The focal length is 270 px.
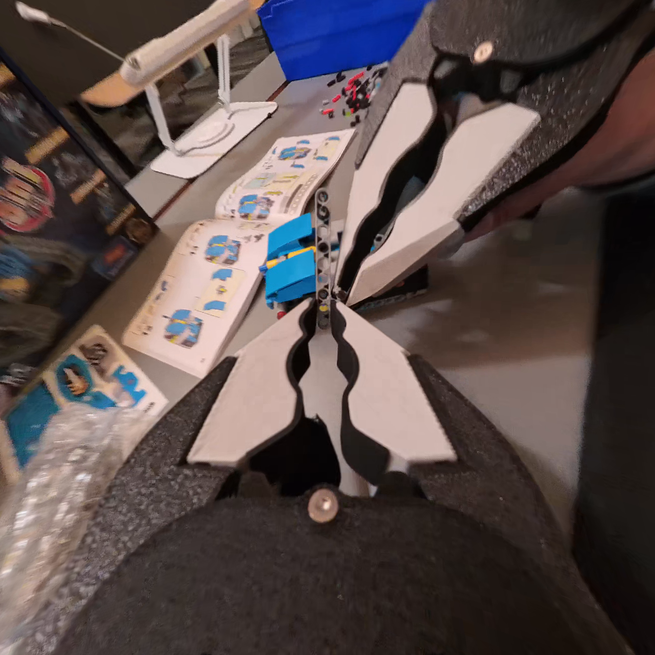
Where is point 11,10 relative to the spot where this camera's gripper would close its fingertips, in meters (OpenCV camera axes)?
(-0.308, -0.295, 0.116)

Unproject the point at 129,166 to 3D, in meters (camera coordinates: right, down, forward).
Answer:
(-1.197, -0.972, 1.664)

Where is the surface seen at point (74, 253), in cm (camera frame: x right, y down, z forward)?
(-28.1, -8.2, 30.4)

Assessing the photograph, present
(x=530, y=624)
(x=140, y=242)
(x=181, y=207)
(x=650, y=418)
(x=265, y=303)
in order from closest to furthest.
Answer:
1. (x=530, y=624)
2. (x=650, y=418)
3. (x=265, y=303)
4. (x=140, y=242)
5. (x=181, y=207)

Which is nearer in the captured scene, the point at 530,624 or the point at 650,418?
the point at 530,624

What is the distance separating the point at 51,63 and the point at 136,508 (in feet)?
1.539

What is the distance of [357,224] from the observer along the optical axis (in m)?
0.135

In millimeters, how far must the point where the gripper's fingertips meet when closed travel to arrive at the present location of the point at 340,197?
204

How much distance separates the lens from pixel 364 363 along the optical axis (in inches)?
3.62

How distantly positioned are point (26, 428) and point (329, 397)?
0.299 metres

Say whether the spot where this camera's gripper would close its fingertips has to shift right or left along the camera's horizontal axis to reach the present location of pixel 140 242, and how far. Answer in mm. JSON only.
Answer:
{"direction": "left", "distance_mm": 249}

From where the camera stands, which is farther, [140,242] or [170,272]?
[140,242]

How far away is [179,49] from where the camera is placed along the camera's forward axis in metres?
0.344

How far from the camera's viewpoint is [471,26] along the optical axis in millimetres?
106

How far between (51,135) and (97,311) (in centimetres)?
17.7

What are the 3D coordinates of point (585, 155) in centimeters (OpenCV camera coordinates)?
(11.6, -7.7, 12.3)

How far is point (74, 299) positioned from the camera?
0.315 m

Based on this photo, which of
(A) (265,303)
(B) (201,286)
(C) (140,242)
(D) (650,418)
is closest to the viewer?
(D) (650,418)

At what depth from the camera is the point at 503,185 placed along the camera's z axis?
0.098 metres

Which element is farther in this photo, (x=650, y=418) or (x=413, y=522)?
(x=650, y=418)

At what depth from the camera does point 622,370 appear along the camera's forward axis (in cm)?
14.0

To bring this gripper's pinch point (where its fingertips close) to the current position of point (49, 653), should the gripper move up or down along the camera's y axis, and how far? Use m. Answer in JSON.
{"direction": "down", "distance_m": 0.060}

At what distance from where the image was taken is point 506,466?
2.44 inches

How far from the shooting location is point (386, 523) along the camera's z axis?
4.9 centimetres

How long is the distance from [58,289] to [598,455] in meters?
0.466

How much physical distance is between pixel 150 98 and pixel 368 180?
0.453 meters

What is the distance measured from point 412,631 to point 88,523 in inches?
7.98
